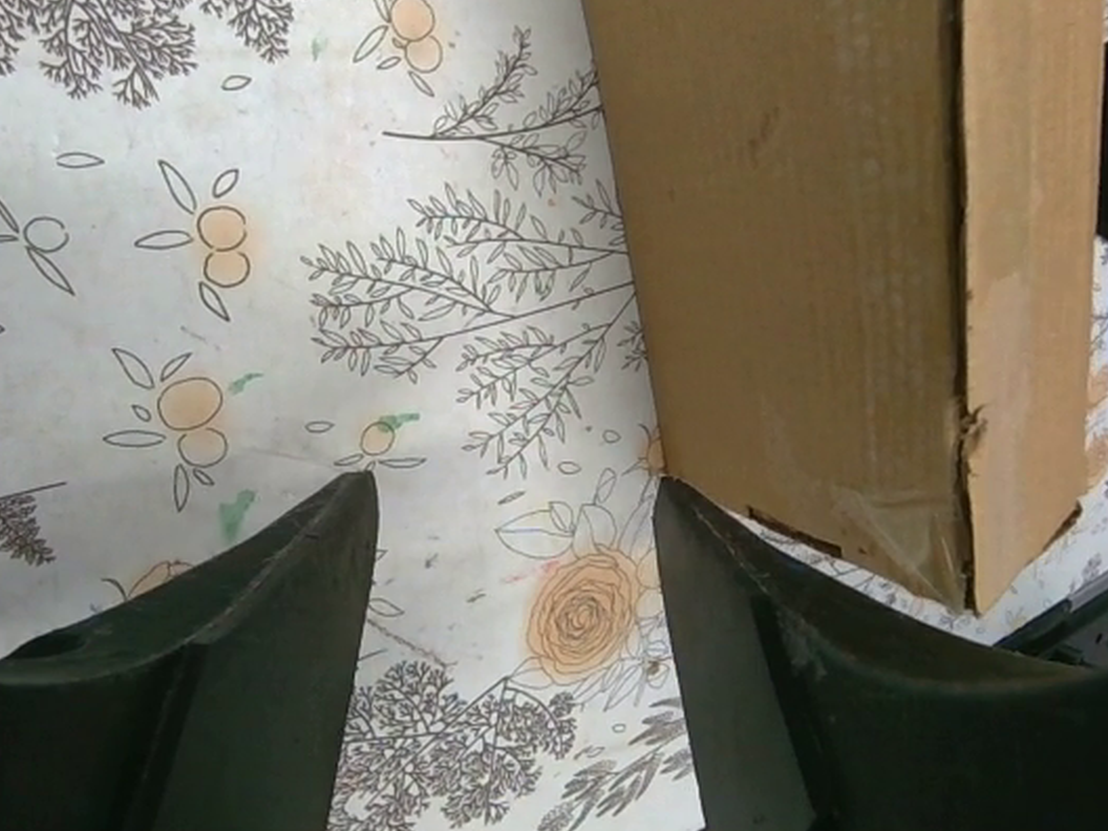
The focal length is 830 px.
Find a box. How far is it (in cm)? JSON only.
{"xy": [855, 76], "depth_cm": 13.9}
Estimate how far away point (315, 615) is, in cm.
10.9
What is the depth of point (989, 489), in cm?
16.0
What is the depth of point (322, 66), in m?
0.17
